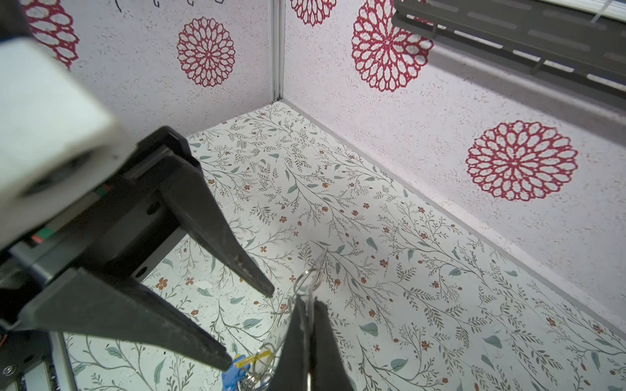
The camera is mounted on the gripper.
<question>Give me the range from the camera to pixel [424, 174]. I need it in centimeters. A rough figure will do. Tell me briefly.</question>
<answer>The z-distance from the camera to pixel [424, 174] is 61 cm.</answer>
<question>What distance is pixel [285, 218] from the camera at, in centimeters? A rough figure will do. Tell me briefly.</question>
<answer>The estimated depth of pixel [285, 218] from the camera is 51 cm.</answer>
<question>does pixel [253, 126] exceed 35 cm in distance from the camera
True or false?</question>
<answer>True</answer>
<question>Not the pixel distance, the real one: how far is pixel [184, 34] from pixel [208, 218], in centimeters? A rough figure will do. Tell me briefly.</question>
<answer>Taking depth into account, pixel [184, 34] and pixel [208, 218] are 66 cm apart.</answer>
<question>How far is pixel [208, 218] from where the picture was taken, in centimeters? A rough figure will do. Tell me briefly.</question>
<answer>The depth of pixel [208, 218] is 12 cm.</answer>
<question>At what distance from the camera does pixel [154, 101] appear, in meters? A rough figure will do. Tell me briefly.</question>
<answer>From the lens, pixel [154, 101] is about 0.60 m away.</answer>
